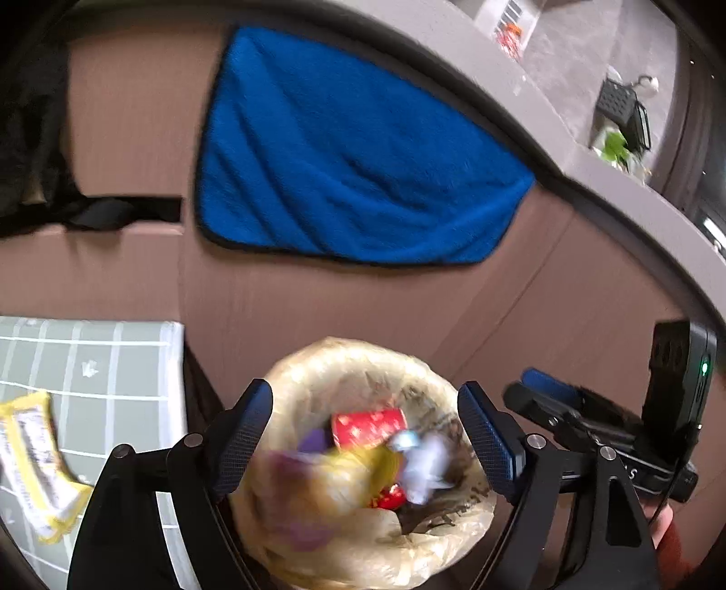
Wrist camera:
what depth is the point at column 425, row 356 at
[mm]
499
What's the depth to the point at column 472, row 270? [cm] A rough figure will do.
37
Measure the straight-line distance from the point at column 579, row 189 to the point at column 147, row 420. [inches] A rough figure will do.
21
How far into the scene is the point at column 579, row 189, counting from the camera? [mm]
272
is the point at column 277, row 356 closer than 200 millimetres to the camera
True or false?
False.
